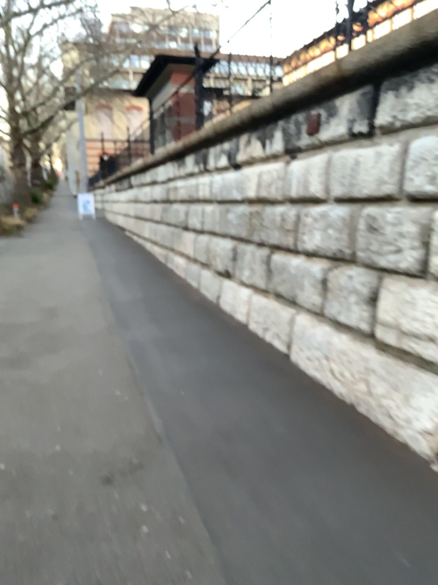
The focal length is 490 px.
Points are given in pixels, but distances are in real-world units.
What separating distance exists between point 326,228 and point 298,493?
85.5 inches

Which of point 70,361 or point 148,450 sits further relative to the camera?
point 70,361

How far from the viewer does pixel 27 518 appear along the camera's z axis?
2.28m

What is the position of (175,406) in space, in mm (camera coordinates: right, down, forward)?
(-295, 840, 3441)

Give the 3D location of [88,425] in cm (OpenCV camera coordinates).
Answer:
(-84, 90, 321)

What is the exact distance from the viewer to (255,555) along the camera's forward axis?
6.62 ft

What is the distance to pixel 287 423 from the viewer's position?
3189 mm

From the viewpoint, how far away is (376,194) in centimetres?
332

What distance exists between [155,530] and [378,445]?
56.4 inches

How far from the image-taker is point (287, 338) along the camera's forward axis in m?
4.58

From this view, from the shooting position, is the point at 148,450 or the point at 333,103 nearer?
the point at 148,450

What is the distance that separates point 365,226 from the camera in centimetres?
341

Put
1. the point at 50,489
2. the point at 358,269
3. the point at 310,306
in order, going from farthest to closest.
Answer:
the point at 310,306, the point at 358,269, the point at 50,489

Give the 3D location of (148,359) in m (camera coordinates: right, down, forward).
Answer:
(-0.63, 0.65, 4.45)

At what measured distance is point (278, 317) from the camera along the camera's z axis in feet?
15.9

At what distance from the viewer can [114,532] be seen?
216 centimetres

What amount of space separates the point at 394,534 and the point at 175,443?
1.29 metres

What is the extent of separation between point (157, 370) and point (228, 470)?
166 cm

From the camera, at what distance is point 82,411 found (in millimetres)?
3424

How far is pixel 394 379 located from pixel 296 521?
3.90 feet

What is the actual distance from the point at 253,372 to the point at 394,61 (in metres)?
2.50

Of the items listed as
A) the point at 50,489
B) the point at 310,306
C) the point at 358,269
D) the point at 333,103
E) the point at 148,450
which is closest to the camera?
the point at 50,489

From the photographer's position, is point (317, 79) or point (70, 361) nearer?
point (317, 79)
